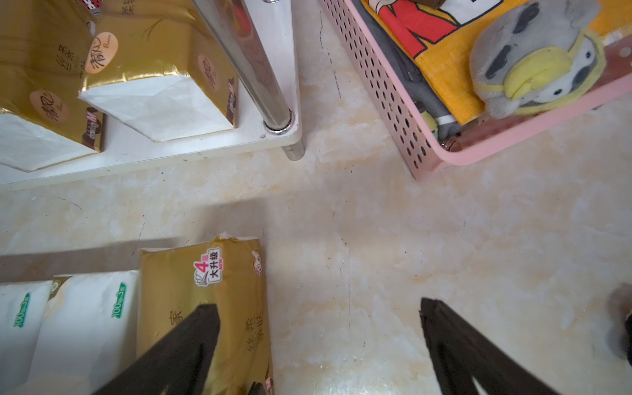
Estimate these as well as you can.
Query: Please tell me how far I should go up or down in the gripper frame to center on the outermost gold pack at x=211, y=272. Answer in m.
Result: down by 0.039 meters
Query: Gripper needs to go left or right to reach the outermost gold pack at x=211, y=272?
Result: left
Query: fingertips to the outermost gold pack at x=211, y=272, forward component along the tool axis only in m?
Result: 0.064 meters
